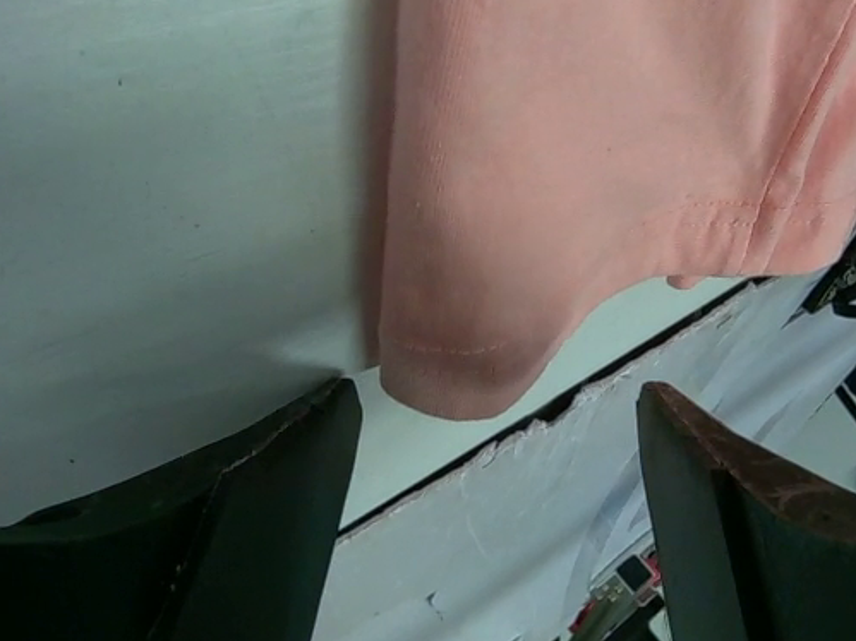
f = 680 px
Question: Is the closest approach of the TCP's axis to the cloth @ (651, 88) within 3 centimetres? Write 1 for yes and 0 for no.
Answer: 0

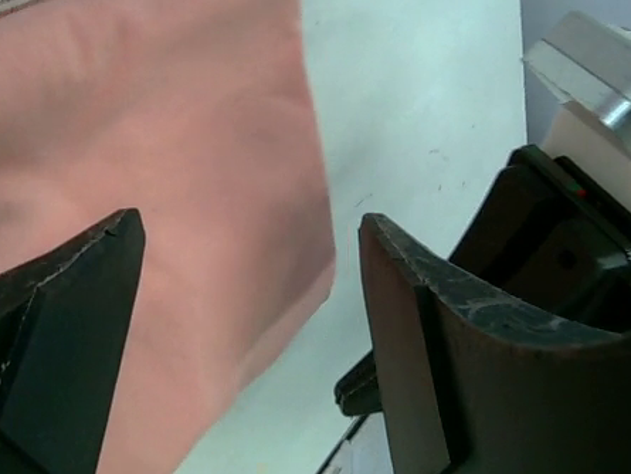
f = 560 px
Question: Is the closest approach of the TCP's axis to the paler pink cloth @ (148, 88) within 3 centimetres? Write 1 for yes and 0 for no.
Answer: 0

